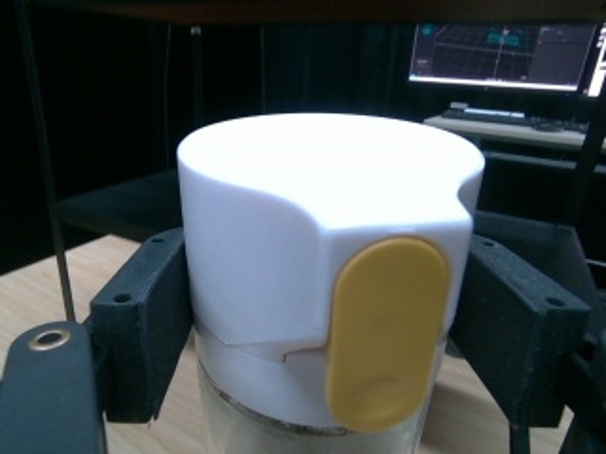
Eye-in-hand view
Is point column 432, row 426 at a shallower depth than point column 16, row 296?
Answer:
yes
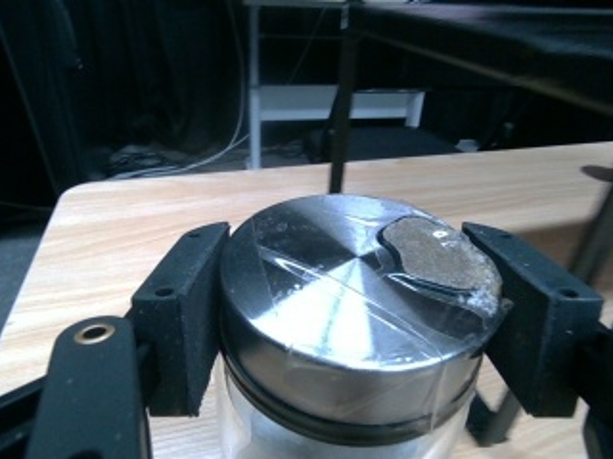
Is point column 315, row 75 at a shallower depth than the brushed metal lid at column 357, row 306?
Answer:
no
